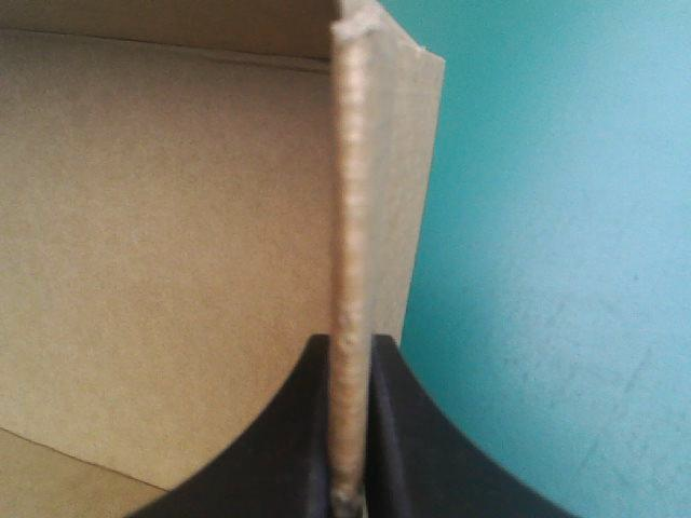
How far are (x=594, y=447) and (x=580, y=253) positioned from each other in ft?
0.330

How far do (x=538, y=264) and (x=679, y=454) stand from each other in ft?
0.367

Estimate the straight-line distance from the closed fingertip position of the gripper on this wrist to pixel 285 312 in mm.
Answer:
51

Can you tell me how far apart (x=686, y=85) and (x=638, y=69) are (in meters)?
0.027

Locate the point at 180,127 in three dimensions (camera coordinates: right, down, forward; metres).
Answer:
(-0.051, -0.033, 0.167)

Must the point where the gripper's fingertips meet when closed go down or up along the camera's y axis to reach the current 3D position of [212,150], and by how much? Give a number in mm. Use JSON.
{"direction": "up", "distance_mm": 58}

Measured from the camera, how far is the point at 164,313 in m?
0.179

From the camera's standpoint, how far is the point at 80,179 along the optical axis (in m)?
0.178

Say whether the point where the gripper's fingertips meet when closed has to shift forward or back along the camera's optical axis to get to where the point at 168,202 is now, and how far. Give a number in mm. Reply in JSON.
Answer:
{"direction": "forward", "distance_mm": 50}

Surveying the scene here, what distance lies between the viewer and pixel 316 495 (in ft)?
0.211

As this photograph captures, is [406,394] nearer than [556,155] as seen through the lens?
Yes

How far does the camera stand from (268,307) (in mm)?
170

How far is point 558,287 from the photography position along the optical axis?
0.296 metres

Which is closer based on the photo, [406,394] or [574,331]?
[406,394]

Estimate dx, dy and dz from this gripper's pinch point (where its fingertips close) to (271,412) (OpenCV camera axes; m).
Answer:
(-0.013, -0.004, -0.037)

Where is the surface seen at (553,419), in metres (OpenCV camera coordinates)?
(0.108, 0.096, 0.278)

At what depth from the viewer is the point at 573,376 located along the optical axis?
28.2 centimetres

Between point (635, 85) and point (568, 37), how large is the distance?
0.171 ft

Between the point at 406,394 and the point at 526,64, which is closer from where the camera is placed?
the point at 406,394

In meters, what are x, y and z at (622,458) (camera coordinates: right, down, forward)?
(0.137, 0.110, 0.265)

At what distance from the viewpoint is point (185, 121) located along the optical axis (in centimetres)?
16.6

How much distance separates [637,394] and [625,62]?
0.192 meters

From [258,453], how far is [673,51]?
34.6cm

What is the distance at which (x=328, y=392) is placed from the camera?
0.301 feet

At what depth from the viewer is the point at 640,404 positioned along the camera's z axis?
270 mm
